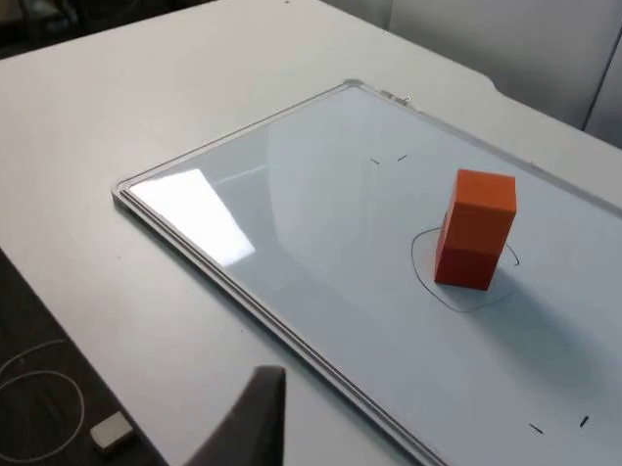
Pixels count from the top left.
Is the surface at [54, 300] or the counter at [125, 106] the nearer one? The surface at [54, 300].
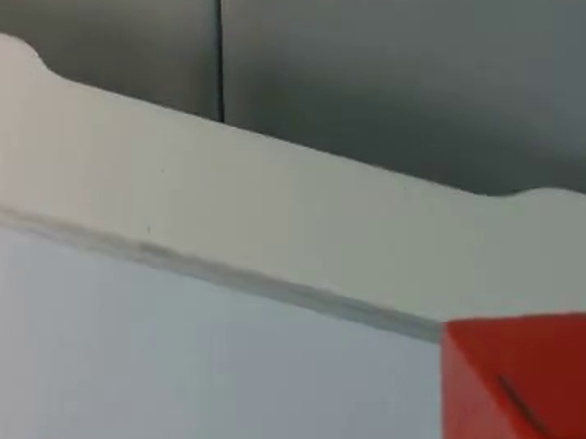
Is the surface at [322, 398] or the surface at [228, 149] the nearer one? The surface at [322, 398].
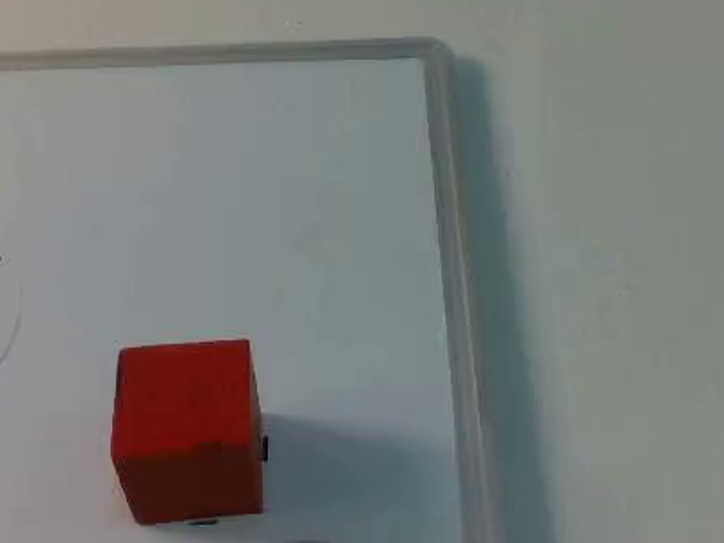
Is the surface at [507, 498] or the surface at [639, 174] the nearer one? The surface at [507, 498].
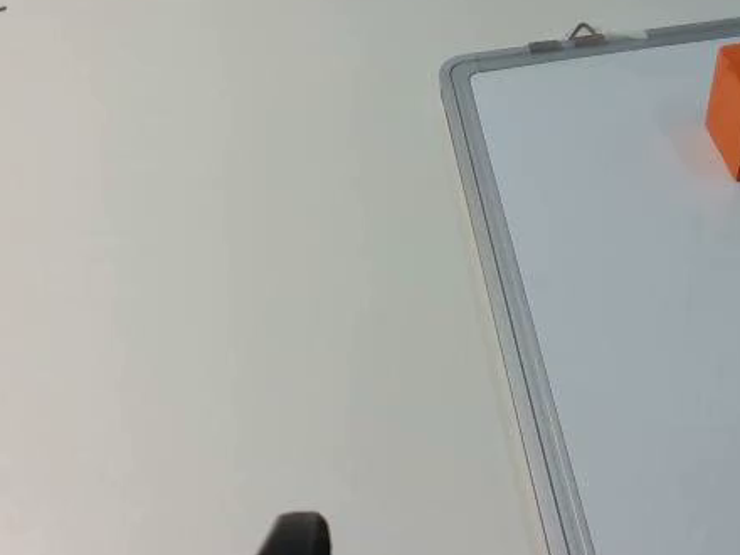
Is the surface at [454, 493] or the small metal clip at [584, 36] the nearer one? The surface at [454, 493].
